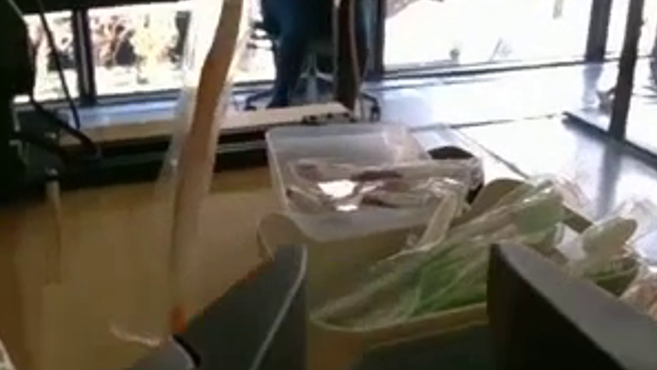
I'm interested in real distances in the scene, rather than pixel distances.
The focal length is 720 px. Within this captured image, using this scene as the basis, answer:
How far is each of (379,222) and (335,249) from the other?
3.8cm

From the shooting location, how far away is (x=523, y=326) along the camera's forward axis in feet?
0.290

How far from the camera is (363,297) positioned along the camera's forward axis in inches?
17.02

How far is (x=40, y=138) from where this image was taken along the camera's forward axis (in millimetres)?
681

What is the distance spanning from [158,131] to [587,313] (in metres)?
0.733

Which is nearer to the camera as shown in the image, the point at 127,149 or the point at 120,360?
the point at 120,360

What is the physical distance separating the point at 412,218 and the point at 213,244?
0.585 feet

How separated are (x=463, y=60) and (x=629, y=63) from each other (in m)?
1.077

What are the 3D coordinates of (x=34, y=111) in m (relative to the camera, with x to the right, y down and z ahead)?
(-0.291, -0.073, 0.711)

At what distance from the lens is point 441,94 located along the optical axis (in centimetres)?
386.1

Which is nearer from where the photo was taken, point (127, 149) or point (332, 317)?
point (332, 317)

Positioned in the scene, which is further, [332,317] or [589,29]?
[589,29]

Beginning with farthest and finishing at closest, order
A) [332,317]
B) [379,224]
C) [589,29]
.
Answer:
[589,29]
[379,224]
[332,317]

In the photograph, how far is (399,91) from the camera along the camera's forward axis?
153.63 inches

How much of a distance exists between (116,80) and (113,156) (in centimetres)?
306.4

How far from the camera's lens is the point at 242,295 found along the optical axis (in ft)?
0.281

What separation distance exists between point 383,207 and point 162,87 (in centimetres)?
335.8

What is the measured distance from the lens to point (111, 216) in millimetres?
626

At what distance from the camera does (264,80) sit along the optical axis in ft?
11.334

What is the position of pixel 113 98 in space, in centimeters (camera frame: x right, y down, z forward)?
(-108.9, -44.2, 365.0)

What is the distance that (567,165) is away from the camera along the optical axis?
2956mm

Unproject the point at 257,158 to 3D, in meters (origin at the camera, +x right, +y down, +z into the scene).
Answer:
(-0.072, -0.028, 0.739)

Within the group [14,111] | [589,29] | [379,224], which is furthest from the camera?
[589,29]
